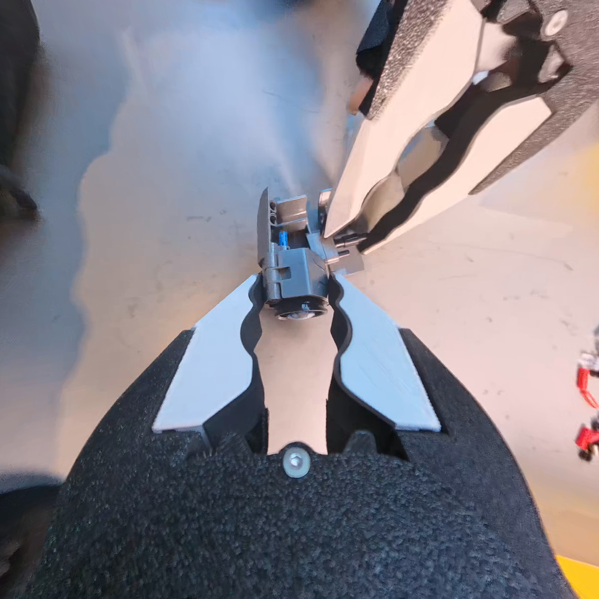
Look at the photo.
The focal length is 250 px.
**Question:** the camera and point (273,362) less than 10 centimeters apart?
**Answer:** nope

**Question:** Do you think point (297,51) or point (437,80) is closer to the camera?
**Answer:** point (437,80)

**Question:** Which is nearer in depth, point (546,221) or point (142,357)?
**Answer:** point (142,357)

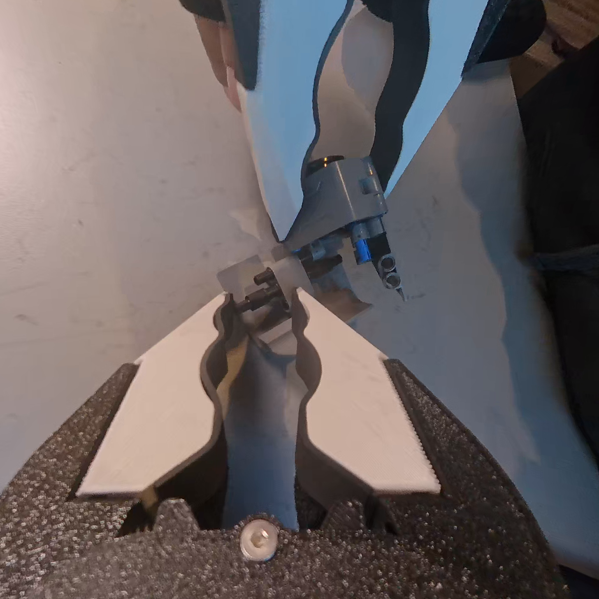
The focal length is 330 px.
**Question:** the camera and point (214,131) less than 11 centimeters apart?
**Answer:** nope

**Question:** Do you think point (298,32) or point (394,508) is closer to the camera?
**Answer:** point (394,508)

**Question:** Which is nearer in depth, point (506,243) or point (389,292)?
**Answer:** point (389,292)

